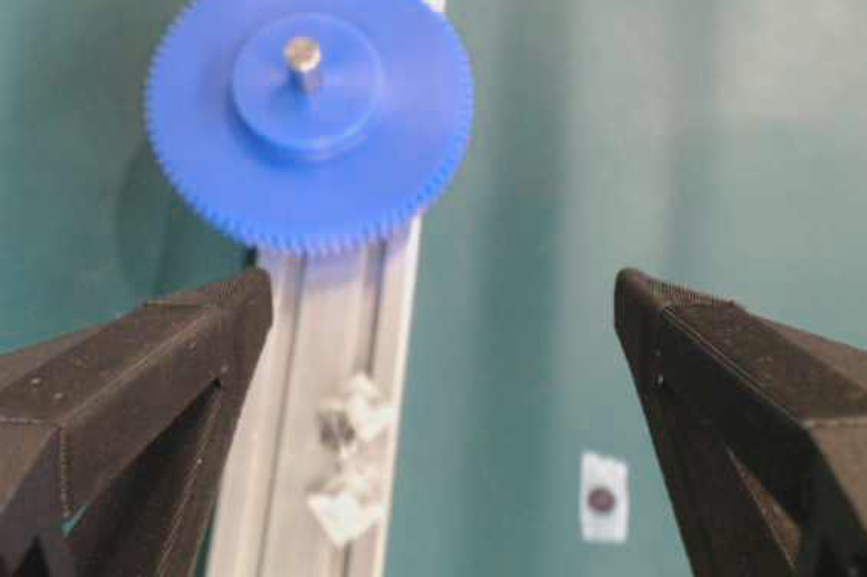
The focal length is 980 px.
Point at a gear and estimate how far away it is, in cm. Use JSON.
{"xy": [312, 89], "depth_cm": 34.2}
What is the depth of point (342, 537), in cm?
33.1
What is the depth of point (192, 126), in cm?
34.8
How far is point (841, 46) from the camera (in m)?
0.448
